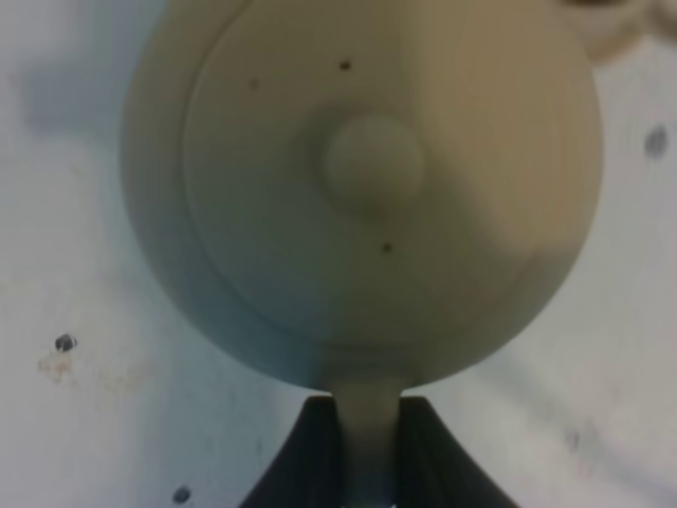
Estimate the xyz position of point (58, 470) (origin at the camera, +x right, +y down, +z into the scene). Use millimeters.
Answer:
(-116, 86, 262)

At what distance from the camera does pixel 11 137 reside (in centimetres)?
24.4

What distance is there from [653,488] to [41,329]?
24.0 centimetres

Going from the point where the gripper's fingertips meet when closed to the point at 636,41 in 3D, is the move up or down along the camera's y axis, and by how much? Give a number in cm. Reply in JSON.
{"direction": "up", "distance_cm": 10.2}

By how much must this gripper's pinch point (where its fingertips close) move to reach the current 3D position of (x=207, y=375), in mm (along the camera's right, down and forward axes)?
(-56, 15, 126)

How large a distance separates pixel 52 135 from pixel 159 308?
0.248 feet

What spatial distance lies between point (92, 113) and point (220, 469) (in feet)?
0.475

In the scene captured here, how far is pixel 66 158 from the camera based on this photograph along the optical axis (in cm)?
24.3

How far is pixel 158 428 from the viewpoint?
0.255 metres

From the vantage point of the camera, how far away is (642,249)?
0.227m

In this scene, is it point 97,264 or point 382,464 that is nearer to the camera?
point 382,464

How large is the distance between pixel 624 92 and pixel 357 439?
17.2cm

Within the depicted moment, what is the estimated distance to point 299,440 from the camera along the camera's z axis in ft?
0.333

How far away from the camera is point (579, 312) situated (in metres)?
0.232

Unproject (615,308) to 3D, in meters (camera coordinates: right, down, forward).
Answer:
(0.097, 0.018, 0.231)

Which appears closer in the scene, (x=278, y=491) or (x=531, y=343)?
(x=278, y=491)

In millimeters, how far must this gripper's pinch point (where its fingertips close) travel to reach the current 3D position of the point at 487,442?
134

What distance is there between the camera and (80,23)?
9.25 inches

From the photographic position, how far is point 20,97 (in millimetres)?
242

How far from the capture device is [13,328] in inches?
10.05

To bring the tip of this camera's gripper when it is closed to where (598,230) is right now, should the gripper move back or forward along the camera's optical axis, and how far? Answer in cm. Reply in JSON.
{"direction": "forward", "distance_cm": 10.4}

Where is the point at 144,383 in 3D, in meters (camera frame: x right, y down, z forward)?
(-0.078, 0.049, 0.253)

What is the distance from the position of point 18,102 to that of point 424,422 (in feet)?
0.687

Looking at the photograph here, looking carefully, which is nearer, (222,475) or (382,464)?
(382,464)

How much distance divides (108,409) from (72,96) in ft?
0.396
